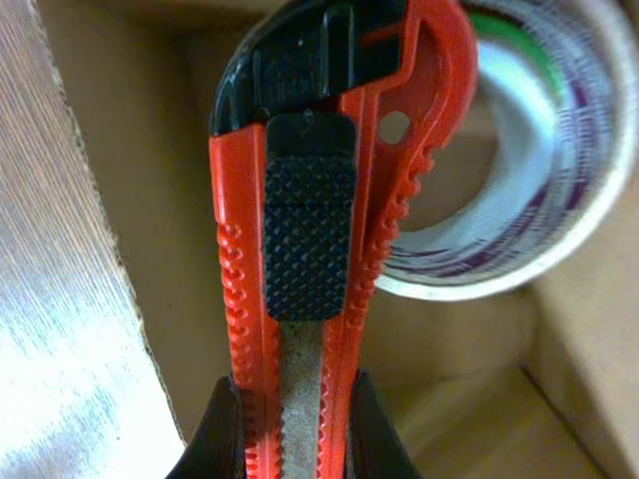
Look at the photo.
How far off is the spot at pixel 567,84 from whoever took this picture, in inches? Round it. Don't use digits. -> Five inches
What is the distance between the camera and the pale tape roll located at 567,173, in inches? Round it. Don't use digits. -> Five inches
what depth is the spot at pixel 77,185 at
Answer in inches. Round it. Don't use digits. -> Eight inches
In terms of depth, which comes first from the camera: the spot at pixel 28,107 or the red-and-black utility knife located at 304,228? -> The red-and-black utility knife located at 304,228
